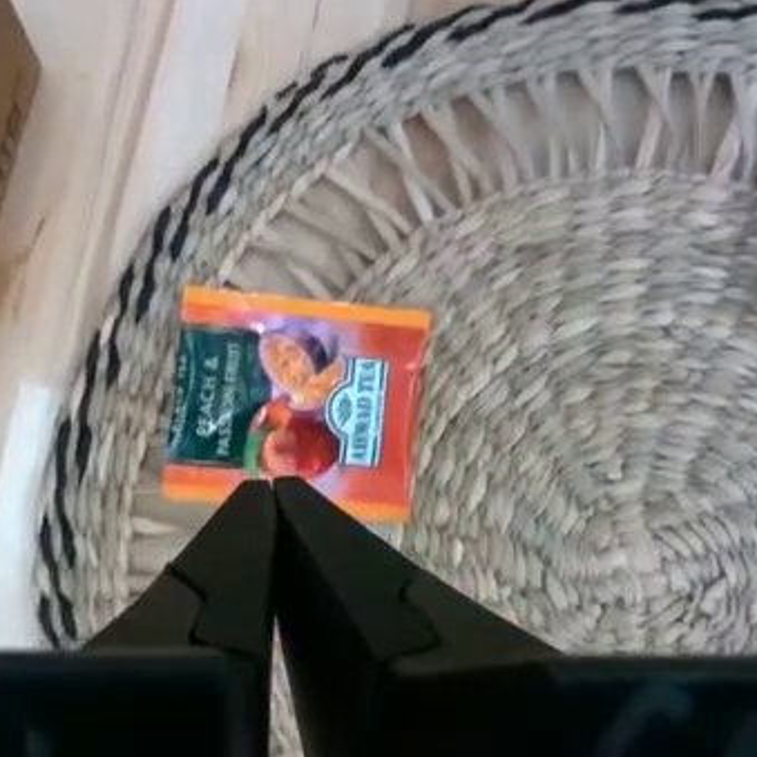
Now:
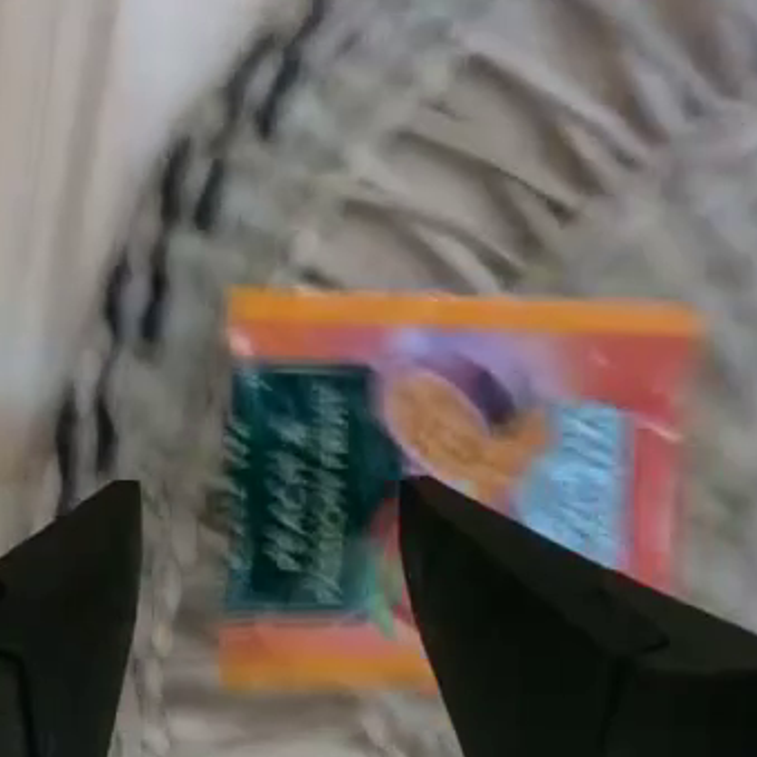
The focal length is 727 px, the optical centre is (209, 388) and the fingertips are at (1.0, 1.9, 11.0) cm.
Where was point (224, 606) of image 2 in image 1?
[167, 457]
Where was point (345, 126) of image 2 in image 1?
[250, 208]
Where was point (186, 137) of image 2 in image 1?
[168, 208]
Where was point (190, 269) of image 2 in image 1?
[164, 277]
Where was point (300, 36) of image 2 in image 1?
[232, 160]
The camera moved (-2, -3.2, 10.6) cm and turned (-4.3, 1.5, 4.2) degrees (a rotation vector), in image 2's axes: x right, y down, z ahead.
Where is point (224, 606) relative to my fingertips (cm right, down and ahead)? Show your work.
In image 1: (167, 457)
Lens distortion: small
Without the rotation = (167, 457) rotated by (4.3, -1.5, -4.2) degrees = (151, 406)
Shift in y = 406 - 606 = -200 px
Pixels from centre = 406 - 388 = 18 px
Depth = (focal length × move down - pixels from centre × move ahead) / shift = (727 × (-3.2) - 18 × 10.6) / (-200) = (-2326.4 - 190.8) / (-200) = -2517.2 / (-200) = 12.6 cm
Right of the camera = (x - centre x) × depth / focal length = (224 - 209) × 12.6 / 727 = 0.3 cm
Down from the camera = (y - centre y) × depth / focal length = (606 - 388) × 12.6 / 727 = 3.8 cm
Offset = (right, down, depth) - fingertips = (0.3, 3.8, 12.6) - (1.0, 1.9, 11.0) = (-0.7, 1.9, 1.6) cm
Between the fingers? no
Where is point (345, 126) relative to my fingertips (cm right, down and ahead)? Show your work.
In image 1: (250, 208)
Lens distortion: small
Without the rotation = (250, 208) rotated by (4.3, -1.5, -4.2) degrees = (216, 147)
Shift in x = 216 - 345 = -129 px
Pixels from centre = 216 - 209 = 7 px
Depth = (focal length × move right - pixels from centre × move ahead) / shift = (727 × (-2) - 7 × 10.6) / (-129) = (-1454 - 74.2) / (-129) = -1528.2 / (-129) = 11.8 cm
Right of the camera = (x - centre x) × depth / focal length = (345 - 209) × 11.8 / 727 = 2.2 cm
Down from the camera = (y - centre y) × depth / focal length = (126 - 388) × 11.8 / 727 = -4.3 cm
Offset = (right, down, depth) - fingertips = (2.2, -4.3, 11.8) - (1.0, 1.9, 11.0) = (1.2, -6.2, 0.8) cm
Between the fingers? no
